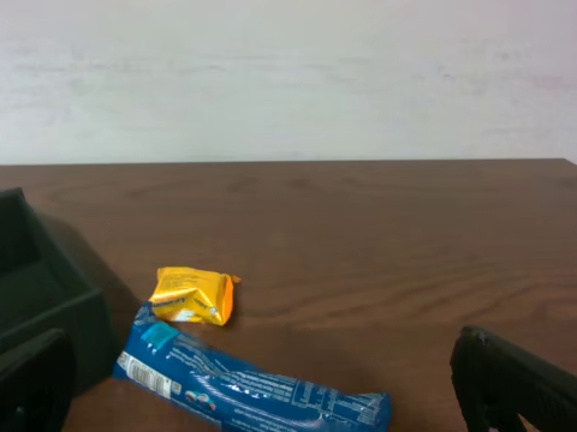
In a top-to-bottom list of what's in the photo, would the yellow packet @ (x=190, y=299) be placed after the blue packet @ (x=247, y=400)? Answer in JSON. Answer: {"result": "no"}
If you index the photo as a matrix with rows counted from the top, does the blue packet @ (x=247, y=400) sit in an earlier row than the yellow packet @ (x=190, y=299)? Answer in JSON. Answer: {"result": "no"}
